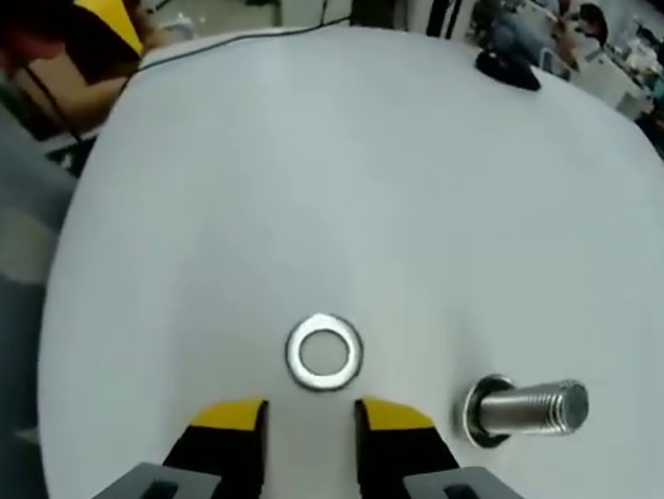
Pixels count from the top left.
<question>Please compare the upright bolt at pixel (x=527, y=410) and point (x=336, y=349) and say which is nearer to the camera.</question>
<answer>the upright bolt at pixel (x=527, y=410)</answer>
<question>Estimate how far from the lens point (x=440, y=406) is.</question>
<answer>around 12.4 cm</answer>
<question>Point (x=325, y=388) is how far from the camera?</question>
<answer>around 12.4 cm</answer>
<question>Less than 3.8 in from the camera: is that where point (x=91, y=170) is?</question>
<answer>no</answer>
